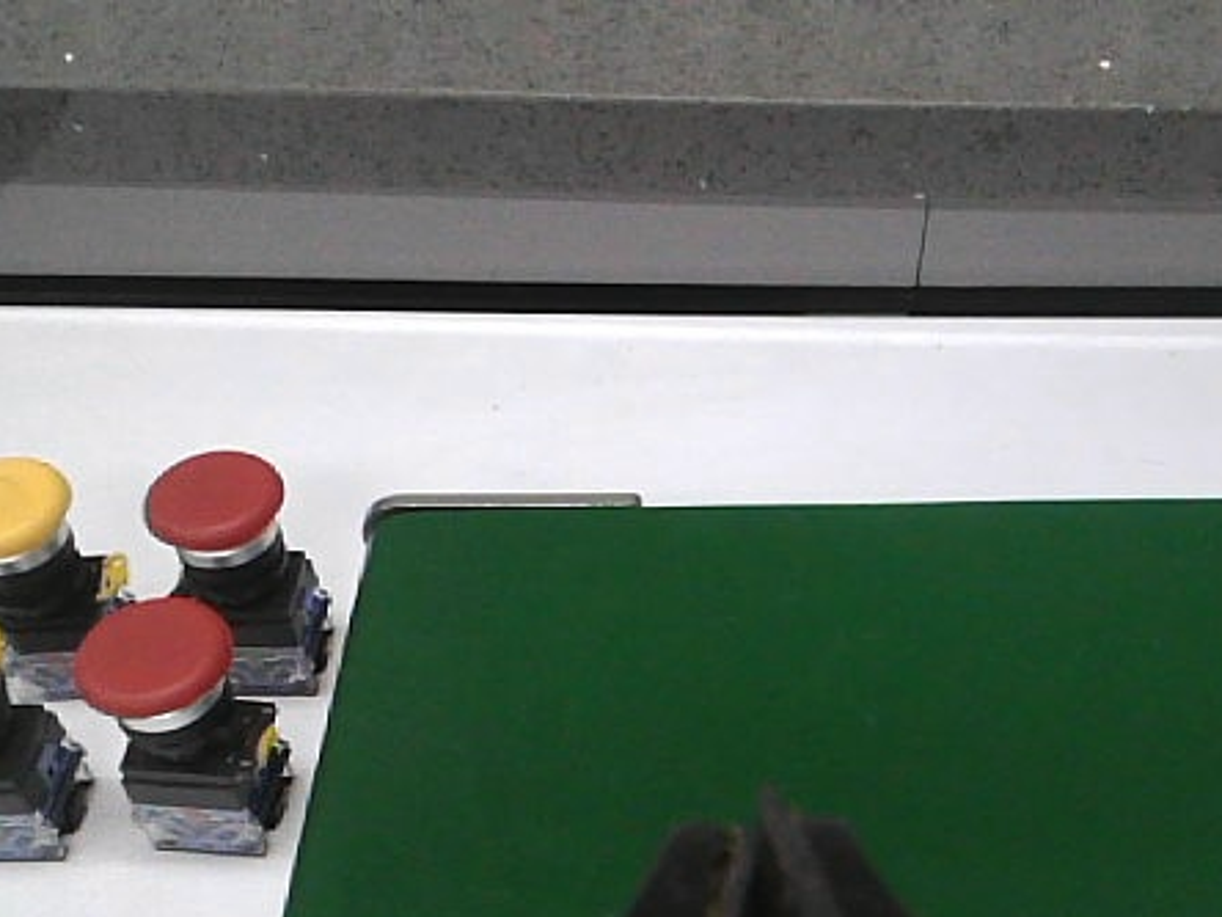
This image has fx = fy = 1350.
### Could you tell me the width of the red button at 210,502?
1: 61 millimeters 2: 37 millimeters 3: 22 millimeters
2: 37 millimeters

### Tell me the distance from the viewpoint to the red button at 210,502.
1: 687 millimeters 2: 381 millimeters 3: 1238 millimeters
2: 381 millimeters

### distance camera the green conveyor belt at 1127,736
1: 73 millimeters 2: 338 millimeters 3: 203 millimeters 4: 122 millimeters
2: 338 millimeters

